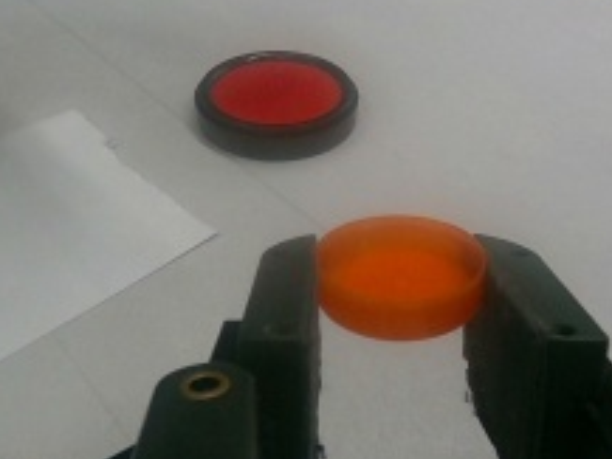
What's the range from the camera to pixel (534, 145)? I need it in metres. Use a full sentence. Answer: Looking through the camera, pixel (534, 145) is about 0.26 m away.
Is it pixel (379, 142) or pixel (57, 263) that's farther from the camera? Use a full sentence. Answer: Of pixel (379, 142) and pixel (57, 263), the more distant from the viewpoint is pixel (379, 142).
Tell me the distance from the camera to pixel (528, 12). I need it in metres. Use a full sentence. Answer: The scene depth at pixel (528, 12) is 0.36 m.
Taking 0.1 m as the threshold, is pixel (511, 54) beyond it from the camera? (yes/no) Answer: Yes
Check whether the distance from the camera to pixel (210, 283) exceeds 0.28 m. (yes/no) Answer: No
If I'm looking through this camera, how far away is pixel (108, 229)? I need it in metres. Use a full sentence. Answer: The camera is separated from pixel (108, 229) by 0.22 m.
